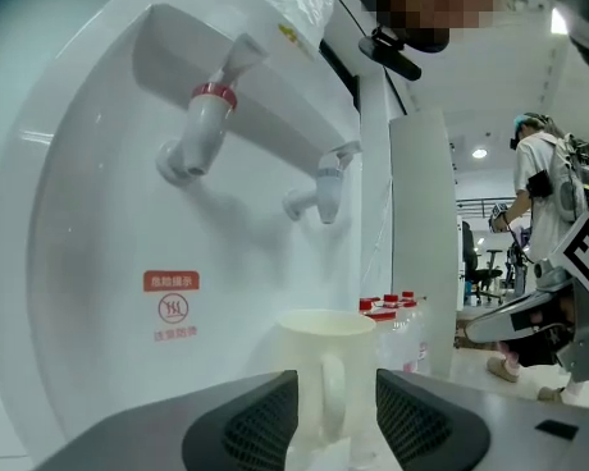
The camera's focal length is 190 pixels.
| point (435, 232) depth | 100 cm. |
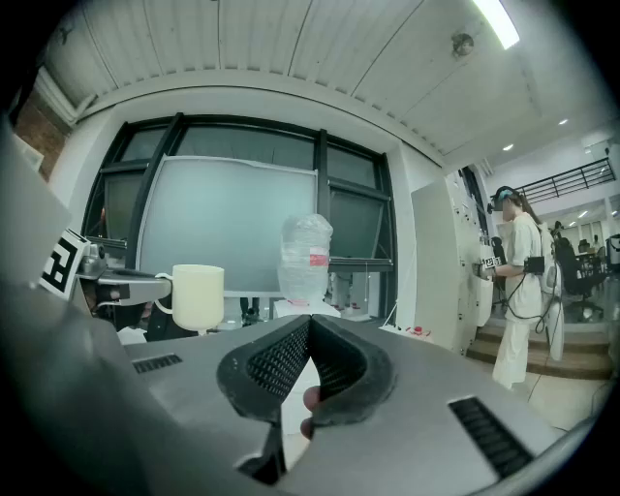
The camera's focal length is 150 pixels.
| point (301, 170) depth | 144 cm. |
